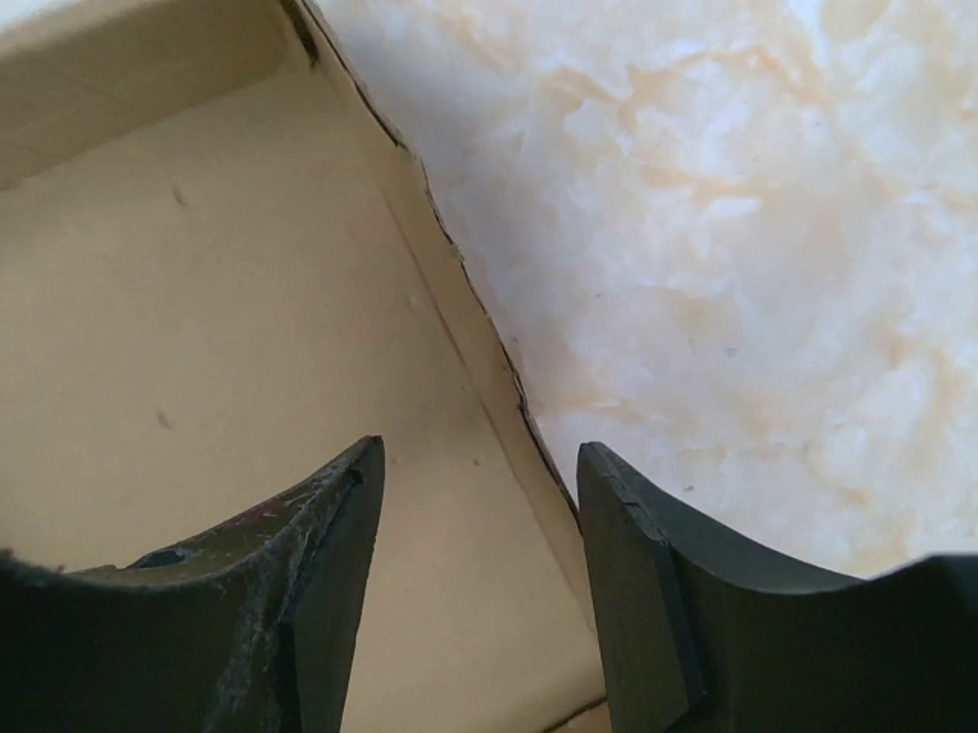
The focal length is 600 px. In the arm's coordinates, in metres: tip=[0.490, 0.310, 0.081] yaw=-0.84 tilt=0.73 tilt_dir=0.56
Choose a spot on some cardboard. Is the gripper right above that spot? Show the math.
Cardboard: at (236, 293)
Going straight down, the gripper lands at: (453, 409)
Gap right in the image ≈ -0.066 m
Gap up in the image ≈ 0.037 m
Image right, in the arm's axes = (cos(yaw), sin(yaw)) = (cos(-0.84), sin(-0.84)) = (0.667, -0.745)
Image up, in the arm's axes = (-sin(yaw), cos(yaw)) = (0.745, 0.667)
Move = gap right · image right + gap up · image up = -0.066 · (0.667, -0.745) + 0.037 · (0.745, 0.667) = (-0.016, 0.074) m
Target = tip + move = (0.490, 0.310) + (-0.016, 0.074) = (0.474, 0.384) m
Length of the move = √((-0.016)² + 0.074²) = 0.076 m
Lined up (within 0.02 m)? 0.076 ≥ 0.02, so no
